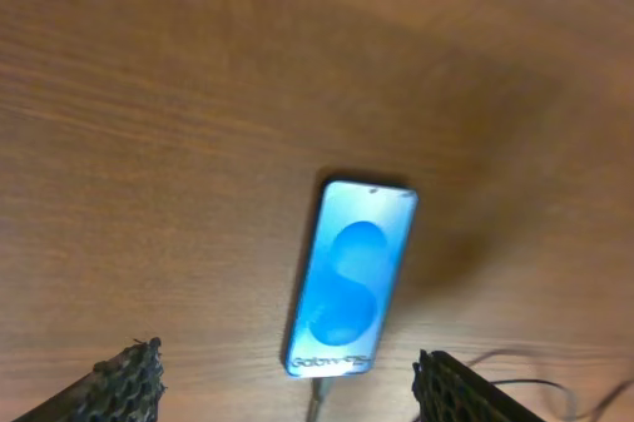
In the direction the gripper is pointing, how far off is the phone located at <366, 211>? 0.189 metres
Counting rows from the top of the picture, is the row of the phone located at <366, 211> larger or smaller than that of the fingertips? smaller
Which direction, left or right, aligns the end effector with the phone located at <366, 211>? right
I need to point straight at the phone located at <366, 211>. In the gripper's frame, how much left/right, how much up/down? right 0.049 metres; down 0.043 metres
